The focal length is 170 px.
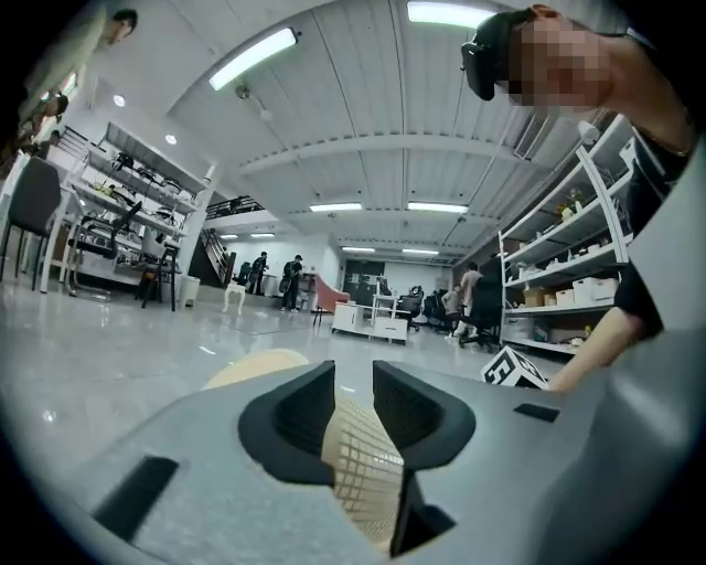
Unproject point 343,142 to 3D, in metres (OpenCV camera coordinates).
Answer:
(-0.112, -2.147, 2.194)

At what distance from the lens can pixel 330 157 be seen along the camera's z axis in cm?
261.8

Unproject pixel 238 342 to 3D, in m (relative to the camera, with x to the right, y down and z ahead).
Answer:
(-0.819, 0.471, 1.038)

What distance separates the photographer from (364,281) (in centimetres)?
572.8

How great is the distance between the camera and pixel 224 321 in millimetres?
1528

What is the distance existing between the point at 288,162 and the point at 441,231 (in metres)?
4.415

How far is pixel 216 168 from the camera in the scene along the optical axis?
7.886ft

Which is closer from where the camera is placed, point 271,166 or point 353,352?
point 353,352

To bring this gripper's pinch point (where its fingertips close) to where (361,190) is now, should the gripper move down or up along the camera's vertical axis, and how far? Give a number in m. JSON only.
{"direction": "up", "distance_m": 2.025}

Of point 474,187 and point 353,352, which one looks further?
point 474,187

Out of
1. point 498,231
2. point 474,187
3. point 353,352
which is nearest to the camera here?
point 353,352

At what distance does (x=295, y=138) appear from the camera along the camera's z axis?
2.223 metres

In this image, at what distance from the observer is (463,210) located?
2817 mm

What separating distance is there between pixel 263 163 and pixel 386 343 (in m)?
3.833

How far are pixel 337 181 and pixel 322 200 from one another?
33.48 inches

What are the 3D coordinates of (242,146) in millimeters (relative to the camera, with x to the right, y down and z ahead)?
(-2058, -2515, 2307)

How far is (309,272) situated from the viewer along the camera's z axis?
5.251 m

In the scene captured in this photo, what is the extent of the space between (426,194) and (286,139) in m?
2.959

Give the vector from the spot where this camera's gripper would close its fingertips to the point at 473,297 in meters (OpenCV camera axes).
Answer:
(2.096, 0.270, 2.343)

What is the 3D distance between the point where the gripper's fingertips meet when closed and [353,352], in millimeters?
1432

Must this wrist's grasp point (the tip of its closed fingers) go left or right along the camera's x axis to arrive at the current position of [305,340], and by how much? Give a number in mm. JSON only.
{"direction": "left", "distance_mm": 460}

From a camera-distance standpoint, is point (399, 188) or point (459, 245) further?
point (459, 245)

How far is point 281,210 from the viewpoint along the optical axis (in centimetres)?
455.5

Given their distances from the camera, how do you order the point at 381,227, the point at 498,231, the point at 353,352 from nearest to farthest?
the point at 353,352
the point at 498,231
the point at 381,227

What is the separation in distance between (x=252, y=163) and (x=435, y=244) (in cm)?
579.8

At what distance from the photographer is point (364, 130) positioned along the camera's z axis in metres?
2.014

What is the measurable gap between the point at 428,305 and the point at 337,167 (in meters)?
5.345
